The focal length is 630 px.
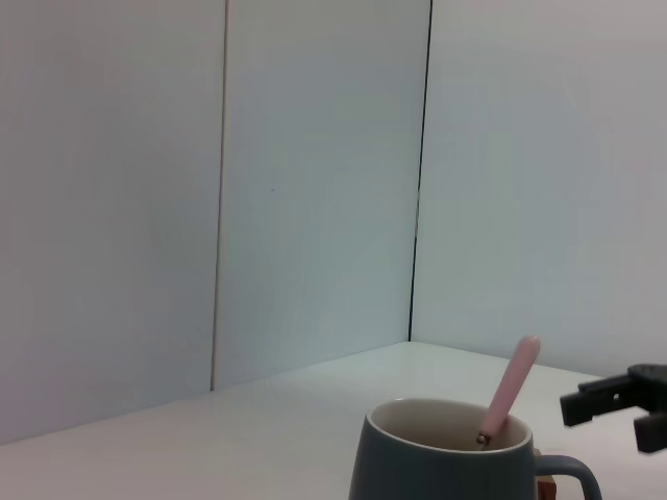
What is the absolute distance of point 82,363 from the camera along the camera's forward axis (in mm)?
533

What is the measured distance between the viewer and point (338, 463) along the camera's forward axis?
490 mm

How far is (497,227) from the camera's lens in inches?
36.04

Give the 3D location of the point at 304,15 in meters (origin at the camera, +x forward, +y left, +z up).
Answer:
(0.711, 0.024, 0.265)

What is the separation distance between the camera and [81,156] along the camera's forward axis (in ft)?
1.672

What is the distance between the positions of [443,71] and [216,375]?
1.877 ft

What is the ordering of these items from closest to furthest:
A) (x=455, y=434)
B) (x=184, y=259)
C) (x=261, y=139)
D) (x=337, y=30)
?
1. (x=455, y=434)
2. (x=184, y=259)
3. (x=261, y=139)
4. (x=337, y=30)

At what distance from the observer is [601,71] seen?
0.829m

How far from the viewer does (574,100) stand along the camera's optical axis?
0.849 m

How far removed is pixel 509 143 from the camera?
90.0cm

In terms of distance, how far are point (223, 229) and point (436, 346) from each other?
45.0 cm

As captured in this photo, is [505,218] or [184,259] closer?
[184,259]

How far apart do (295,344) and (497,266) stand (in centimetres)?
33.6

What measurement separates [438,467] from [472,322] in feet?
2.316

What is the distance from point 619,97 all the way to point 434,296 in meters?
0.372

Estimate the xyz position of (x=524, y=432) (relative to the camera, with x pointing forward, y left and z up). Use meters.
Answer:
(0.286, -0.089, -0.081)

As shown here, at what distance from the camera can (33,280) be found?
1.606 ft

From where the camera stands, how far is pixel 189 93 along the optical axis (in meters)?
0.590

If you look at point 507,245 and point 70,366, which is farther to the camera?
point 507,245

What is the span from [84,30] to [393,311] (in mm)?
590

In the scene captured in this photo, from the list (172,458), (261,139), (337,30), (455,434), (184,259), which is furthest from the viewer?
(337,30)

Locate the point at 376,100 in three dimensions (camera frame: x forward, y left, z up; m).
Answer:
(0.846, -0.067, 0.203)

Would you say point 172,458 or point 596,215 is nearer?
point 172,458
